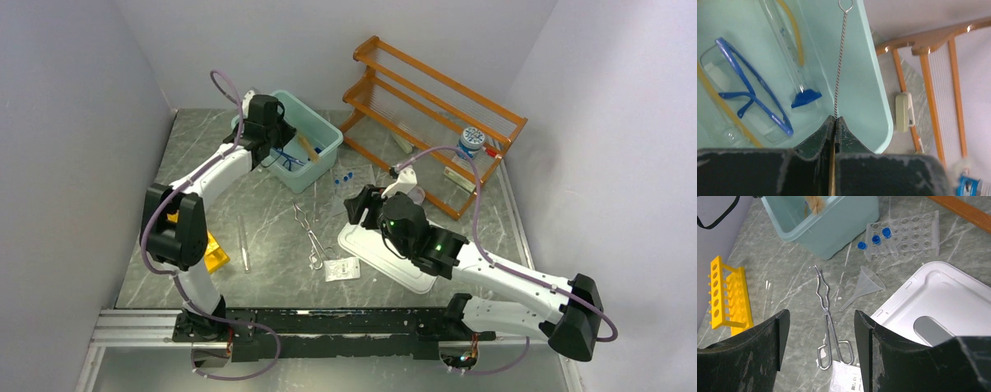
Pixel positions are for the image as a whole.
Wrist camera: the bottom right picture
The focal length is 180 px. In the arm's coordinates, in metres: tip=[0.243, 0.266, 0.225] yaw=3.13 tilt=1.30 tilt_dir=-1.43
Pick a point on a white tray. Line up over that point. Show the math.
White tray: at (946, 298)
Spot straight below the gripper: (880, 342)
Gap right in the picture ≈ 0.115 m
Gap up in the picture ≈ 0.061 m
Picture right, in the arm's axes = (cos(yaw), sin(yaw)) = (cos(3.13), sin(3.13)) = (-1.000, 0.012)
Picture up, in the arm's axes = (-sin(yaw), cos(yaw)) = (-0.012, -1.000)
Move = gap right × picture right + gap up × picture up = 0.115 × (-1.000, 0.012) + 0.061 × (-0.012, -1.000) = (-0.116, -0.060) m
Target = tip + move = (0.243, 0.266) + (-0.116, -0.060) = (0.127, 0.206) m
Distance to move = √((-0.116)² + (-0.060)²) = 0.131 m
Lined up before moving (within 0.02 m)? 0.131 ≥ 0.02, so no
